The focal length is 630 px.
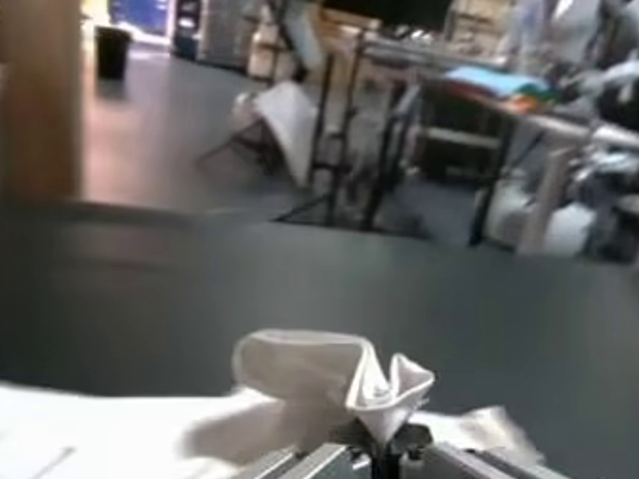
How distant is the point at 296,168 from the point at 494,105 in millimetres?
1567

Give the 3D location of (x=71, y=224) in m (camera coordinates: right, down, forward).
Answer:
(-0.214, -0.012, 0.556)

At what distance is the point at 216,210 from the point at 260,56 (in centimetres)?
359.6

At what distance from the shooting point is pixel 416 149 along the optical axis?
13.690 ft

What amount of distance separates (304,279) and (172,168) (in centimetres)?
290.6

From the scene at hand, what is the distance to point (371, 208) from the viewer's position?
2429mm

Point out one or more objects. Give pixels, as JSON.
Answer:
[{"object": "cloth", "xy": [325, 369]}]

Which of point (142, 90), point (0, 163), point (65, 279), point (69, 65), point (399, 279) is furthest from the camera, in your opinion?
point (142, 90)

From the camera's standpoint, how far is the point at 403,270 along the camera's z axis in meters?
0.594

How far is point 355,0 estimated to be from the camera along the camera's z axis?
7.237 ft

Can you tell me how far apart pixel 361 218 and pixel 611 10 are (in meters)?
1.351

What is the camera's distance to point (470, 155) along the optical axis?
411.6 centimetres

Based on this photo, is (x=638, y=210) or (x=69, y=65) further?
(x=638, y=210)

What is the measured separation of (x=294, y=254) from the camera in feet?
1.903

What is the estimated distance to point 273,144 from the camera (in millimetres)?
3670

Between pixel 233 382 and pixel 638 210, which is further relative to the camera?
pixel 638 210

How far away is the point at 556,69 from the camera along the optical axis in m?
2.835

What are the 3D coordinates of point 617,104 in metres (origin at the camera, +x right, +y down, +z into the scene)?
(1.288, -0.583, 2.674)
